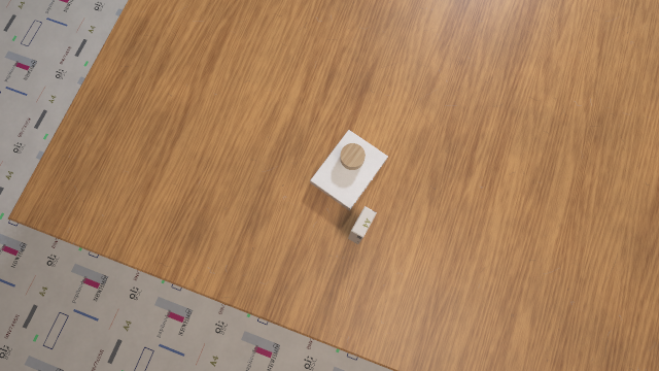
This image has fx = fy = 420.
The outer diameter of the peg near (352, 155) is 2.3 cm.
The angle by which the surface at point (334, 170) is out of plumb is 90 deg.
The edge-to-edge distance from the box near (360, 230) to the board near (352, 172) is 1.2 cm.
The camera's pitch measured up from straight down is 13 deg.
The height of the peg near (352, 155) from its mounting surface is 1.1 cm.
